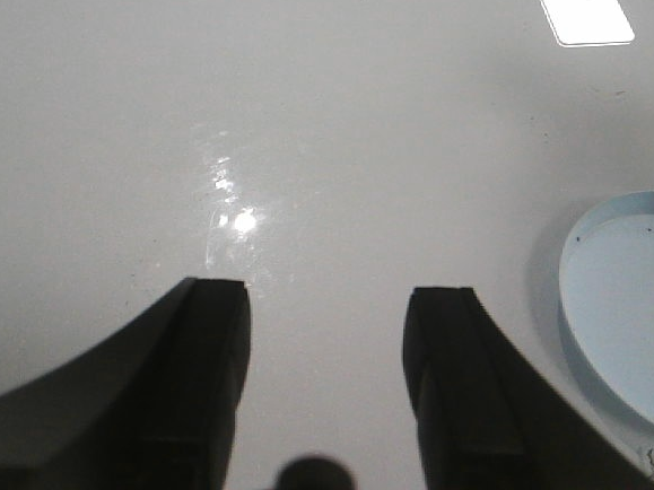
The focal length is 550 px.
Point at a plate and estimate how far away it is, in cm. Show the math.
Position in the image: (628, 255)
Opposite edges: (626, 194), (626, 403)
Span in the image = 403 - 194 = 209 px
Physical span ~ 15.6 cm
Distance from the camera = focal length * physical span / span in the image = 550 * 15.6 / 209 = 41.1 cm
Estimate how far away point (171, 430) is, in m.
0.077
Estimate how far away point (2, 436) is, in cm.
6.4
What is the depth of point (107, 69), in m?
0.504
